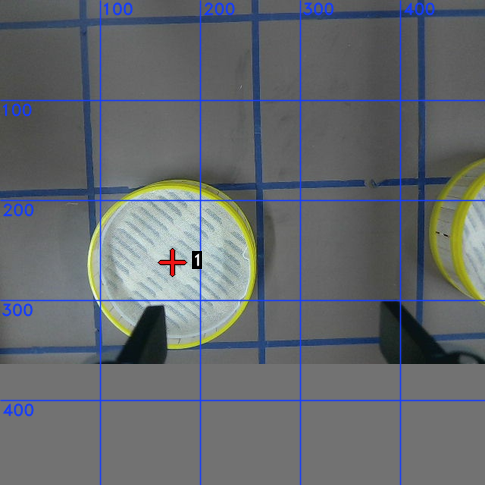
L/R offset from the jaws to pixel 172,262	left: 4.5 inches
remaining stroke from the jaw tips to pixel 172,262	12.9 inches
